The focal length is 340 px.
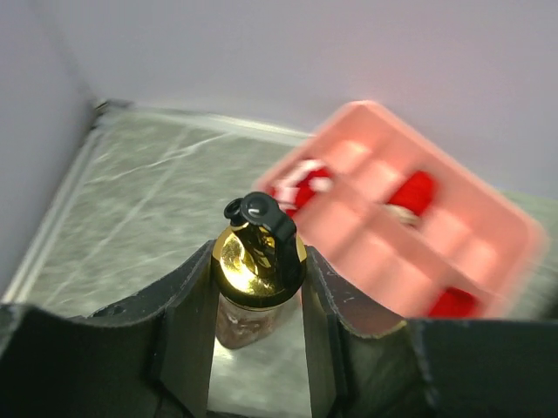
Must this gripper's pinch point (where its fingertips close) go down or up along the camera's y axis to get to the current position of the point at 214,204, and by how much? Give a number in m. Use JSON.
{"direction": "up", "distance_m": 0.028}

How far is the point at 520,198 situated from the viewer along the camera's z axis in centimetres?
55.4

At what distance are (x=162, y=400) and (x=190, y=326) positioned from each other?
0.018m

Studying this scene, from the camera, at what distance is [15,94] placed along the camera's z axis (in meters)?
0.411

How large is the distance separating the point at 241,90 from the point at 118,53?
18.0 cm

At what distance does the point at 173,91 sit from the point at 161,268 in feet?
0.918

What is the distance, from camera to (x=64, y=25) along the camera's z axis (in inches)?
17.60

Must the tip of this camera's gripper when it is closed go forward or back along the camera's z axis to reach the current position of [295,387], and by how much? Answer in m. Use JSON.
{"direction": "forward", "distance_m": 0.254}

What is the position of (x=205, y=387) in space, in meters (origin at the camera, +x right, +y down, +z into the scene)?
(-0.023, 0.056, 0.106)

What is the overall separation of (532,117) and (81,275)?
0.625 m

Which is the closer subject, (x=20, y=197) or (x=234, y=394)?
(x=234, y=394)

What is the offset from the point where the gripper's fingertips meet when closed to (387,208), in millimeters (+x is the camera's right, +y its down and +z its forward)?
(151, -21, 301)

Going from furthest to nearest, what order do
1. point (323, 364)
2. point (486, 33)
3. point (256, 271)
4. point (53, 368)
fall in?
point (486, 33) → point (256, 271) → point (323, 364) → point (53, 368)

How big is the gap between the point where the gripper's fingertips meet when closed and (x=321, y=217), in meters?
0.356

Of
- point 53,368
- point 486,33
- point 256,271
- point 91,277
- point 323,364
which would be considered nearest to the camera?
point 53,368

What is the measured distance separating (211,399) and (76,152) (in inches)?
16.58

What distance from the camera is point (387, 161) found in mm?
533

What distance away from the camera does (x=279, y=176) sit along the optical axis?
0.448 m

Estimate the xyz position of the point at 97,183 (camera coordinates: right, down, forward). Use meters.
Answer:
(-0.264, -0.041, 0.496)

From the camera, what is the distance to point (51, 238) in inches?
18.04

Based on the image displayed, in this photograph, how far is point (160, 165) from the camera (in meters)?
0.519

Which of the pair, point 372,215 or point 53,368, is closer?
point 53,368

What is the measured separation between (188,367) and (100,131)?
560 mm

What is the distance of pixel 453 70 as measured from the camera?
41.7 cm

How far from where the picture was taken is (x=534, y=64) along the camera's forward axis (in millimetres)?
389

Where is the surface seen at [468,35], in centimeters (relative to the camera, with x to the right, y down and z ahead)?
(21.3, -19.7, 37.7)
